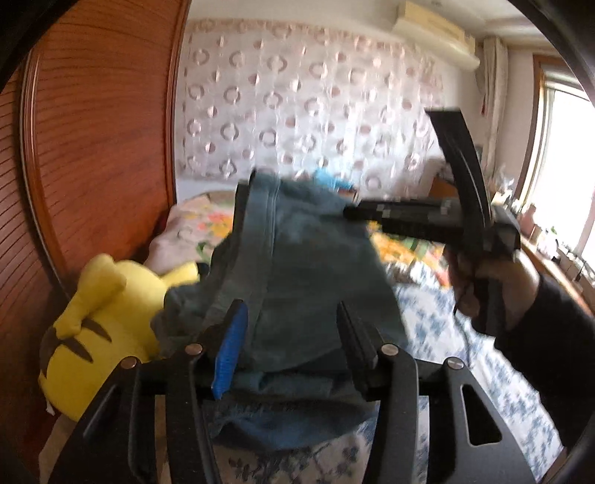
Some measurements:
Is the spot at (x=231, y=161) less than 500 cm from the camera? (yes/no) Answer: Yes.
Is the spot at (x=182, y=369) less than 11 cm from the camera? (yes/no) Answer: Yes.
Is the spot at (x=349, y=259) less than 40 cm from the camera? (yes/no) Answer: Yes.
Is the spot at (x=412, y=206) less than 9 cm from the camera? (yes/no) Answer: No.
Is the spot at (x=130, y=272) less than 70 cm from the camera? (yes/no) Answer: Yes.
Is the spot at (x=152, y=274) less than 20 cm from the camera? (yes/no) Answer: No.
